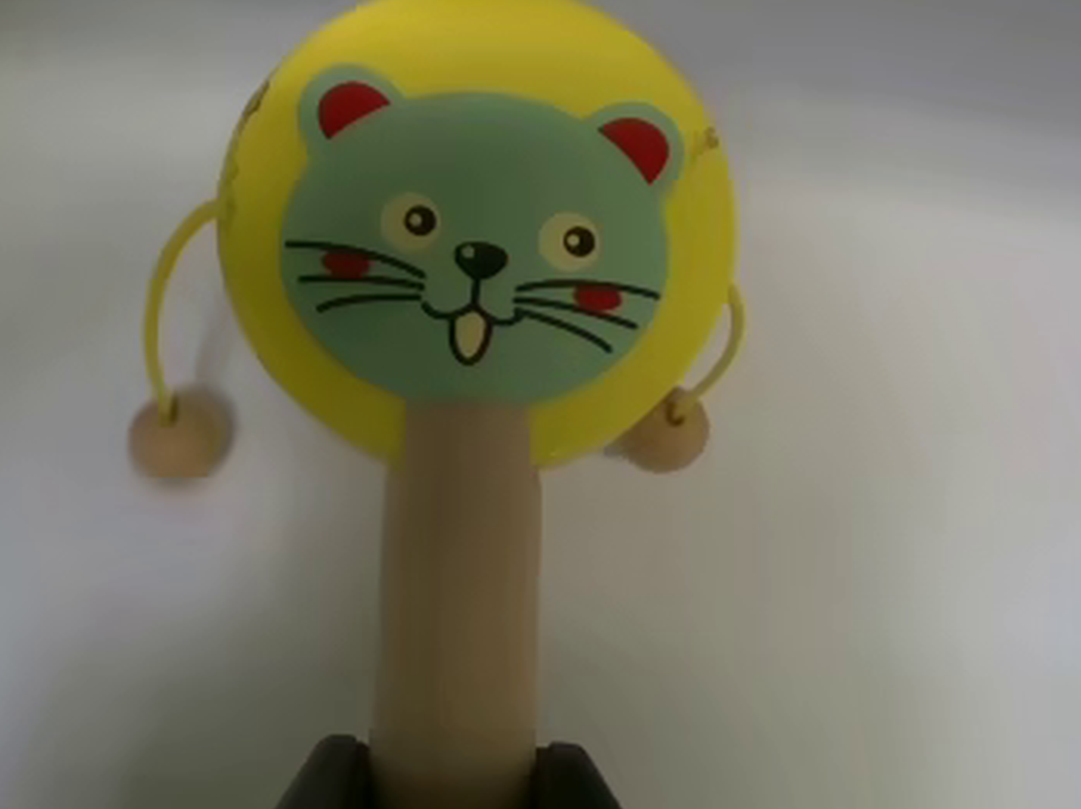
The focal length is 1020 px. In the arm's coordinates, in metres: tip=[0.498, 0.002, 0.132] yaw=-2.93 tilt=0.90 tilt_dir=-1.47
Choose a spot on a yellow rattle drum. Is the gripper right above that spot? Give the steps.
Yellow rattle drum: pixel (475, 255)
Spot straight below the gripper: (453, 761)
Error right in the image ≈ -0.002 m
Error up in the image ≈ 0.046 m
Image right, in the arm's axes = (cos(yaw), sin(yaw)) = (cos(-2.93), sin(-2.93)) = (-0.978, -0.210)
Image up, in the arm's axes = (-sin(yaw), cos(yaw)) = (0.210, -0.978)
Move = error right * image right + error up * image up = -0.002 * (-0.978, -0.210) + 0.046 * (0.210, -0.978) = (0.012, -0.045) m
New position = tip + move = (0.498, 0.002) + (0.012, -0.045) = (0.510, -0.043) m
Distance to move = sqrt(0.012^2 + (-0.045)^2) = 0.047 m
Lined up (within 0.02 m)? 0.047 >= 0.02, so no
